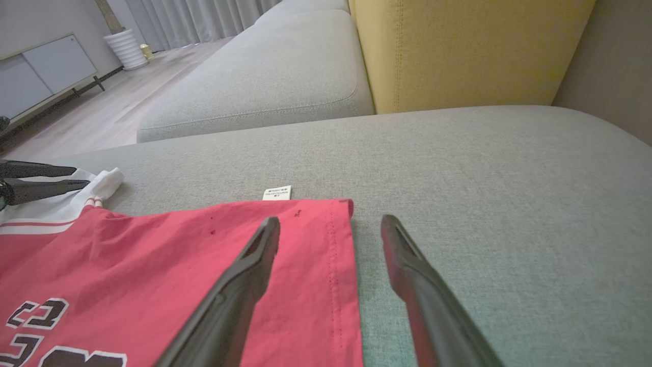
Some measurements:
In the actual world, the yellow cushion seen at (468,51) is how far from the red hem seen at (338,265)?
About 40.0 cm

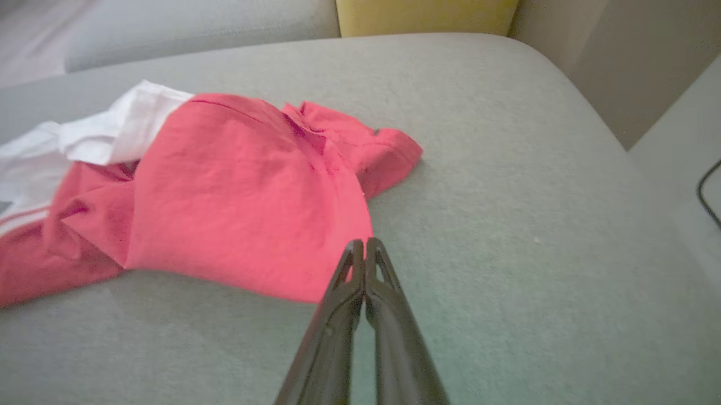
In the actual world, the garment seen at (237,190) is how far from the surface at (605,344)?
About 24.6 cm

